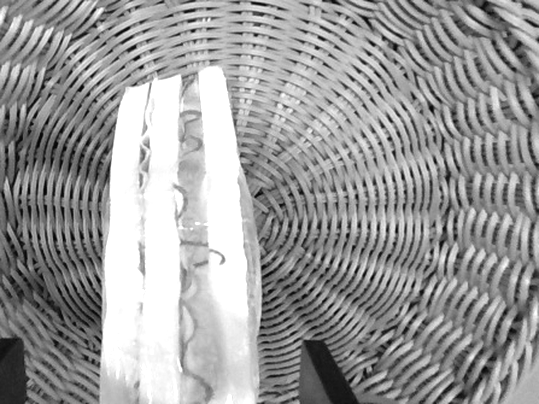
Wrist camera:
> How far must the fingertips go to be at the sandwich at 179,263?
1.2 inches.
